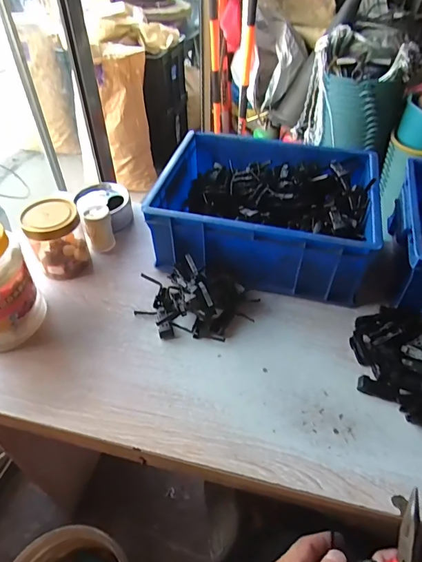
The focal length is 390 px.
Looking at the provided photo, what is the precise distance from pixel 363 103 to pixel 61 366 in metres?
1.359

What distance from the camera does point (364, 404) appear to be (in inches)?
19.16

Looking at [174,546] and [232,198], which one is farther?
[174,546]

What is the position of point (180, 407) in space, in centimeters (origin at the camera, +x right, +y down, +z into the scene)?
(-3.8, 15.8, 48.3)

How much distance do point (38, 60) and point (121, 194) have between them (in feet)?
5.633

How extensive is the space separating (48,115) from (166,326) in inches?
82.20

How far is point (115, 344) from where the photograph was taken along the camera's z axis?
0.556m

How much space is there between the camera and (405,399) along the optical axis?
0.479 meters

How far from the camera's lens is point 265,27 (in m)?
1.558

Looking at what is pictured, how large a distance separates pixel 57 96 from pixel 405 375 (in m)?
2.268

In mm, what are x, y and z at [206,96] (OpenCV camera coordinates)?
(-22, -895, 1872)

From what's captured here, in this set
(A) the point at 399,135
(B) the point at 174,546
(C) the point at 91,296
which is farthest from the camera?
(A) the point at 399,135

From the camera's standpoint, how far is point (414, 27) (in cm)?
149.9

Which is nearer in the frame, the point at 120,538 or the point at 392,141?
the point at 120,538

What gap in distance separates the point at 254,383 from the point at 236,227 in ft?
0.703

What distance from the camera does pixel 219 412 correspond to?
1.578ft

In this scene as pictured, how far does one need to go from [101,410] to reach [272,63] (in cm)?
162.0

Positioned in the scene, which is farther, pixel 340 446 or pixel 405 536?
pixel 340 446

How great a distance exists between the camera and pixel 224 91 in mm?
2021

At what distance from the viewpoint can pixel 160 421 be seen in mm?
468

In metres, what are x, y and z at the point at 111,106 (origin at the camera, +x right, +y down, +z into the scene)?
(-0.463, -0.812, 1.792)

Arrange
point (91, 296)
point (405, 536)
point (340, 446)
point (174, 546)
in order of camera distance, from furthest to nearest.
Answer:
point (174, 546), point (91, 296), point (340, 446), point (405, 536)

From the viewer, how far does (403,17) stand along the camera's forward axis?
1500 millimetres
